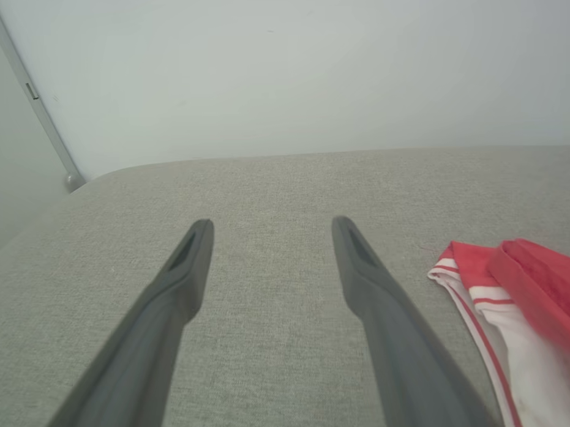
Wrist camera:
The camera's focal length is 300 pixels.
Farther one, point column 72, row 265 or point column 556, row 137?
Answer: point column 556, row 137
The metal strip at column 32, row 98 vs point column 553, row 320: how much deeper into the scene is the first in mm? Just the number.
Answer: 503
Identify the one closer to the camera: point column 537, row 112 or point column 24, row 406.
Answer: point column 24, row 406
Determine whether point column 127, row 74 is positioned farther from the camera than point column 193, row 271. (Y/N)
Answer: Y.
